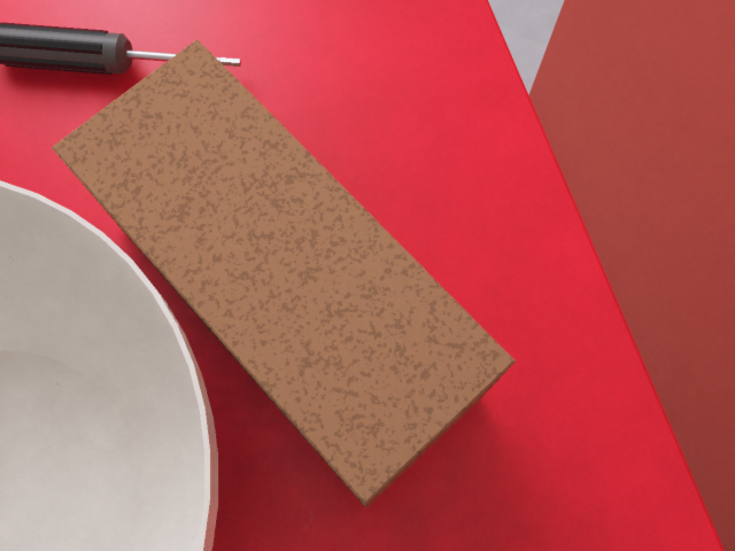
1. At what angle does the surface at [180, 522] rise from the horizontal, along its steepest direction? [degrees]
49°.
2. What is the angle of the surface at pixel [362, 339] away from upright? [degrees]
90°.
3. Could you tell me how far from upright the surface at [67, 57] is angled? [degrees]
39°.
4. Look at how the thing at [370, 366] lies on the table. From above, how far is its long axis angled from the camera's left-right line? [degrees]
48°.
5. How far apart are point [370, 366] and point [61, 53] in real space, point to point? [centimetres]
25 cm.
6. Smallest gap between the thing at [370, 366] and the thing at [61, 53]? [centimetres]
4 cm.
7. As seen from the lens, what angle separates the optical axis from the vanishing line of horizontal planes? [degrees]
72°.
